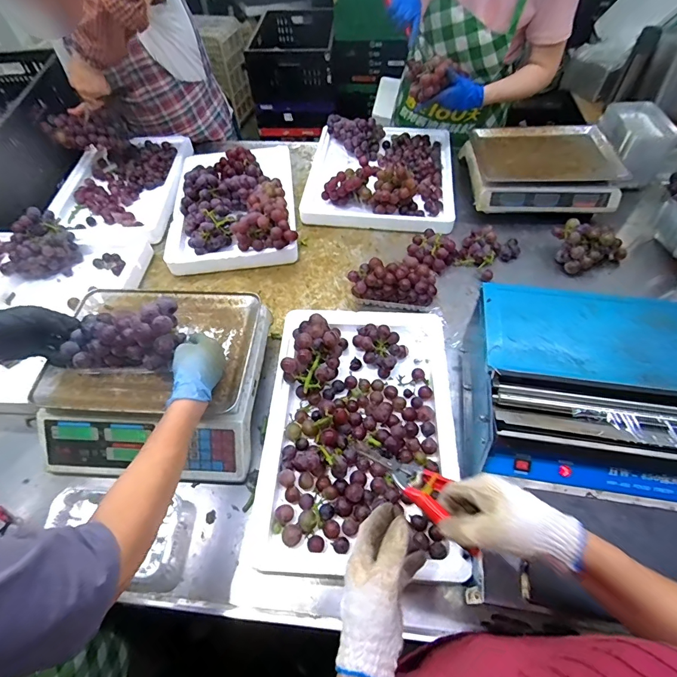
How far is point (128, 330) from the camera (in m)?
0.58
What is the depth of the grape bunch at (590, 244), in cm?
89.5
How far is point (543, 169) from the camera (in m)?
1.00
